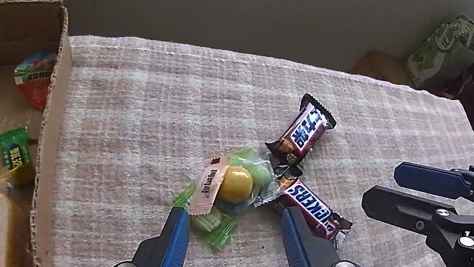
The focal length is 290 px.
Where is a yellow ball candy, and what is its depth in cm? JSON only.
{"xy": [235, 189], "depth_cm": 20.0}
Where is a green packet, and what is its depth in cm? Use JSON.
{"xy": [214, 227], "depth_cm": 19.7}
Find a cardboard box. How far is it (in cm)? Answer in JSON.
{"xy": [2, 33], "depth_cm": 17.2}
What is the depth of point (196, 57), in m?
0.265
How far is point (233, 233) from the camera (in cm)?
20.1
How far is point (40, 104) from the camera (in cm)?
18.3
